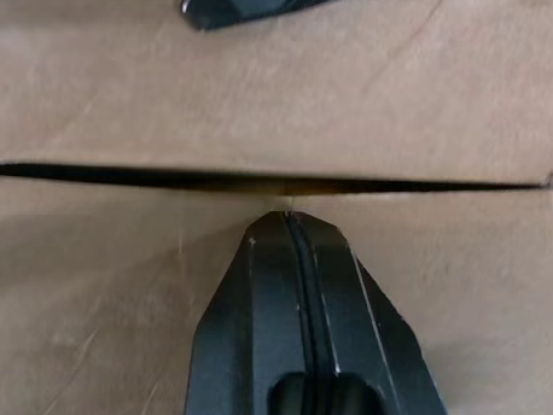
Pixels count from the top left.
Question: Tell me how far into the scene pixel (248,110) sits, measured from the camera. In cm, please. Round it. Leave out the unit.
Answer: 8

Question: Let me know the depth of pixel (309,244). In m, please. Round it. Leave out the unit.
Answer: 0.08

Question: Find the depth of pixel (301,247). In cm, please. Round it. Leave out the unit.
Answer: 8

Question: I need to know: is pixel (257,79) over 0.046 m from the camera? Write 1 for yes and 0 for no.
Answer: 1

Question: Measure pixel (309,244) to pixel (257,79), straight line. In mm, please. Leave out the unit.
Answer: 30

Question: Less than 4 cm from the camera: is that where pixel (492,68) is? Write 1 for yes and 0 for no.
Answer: 0

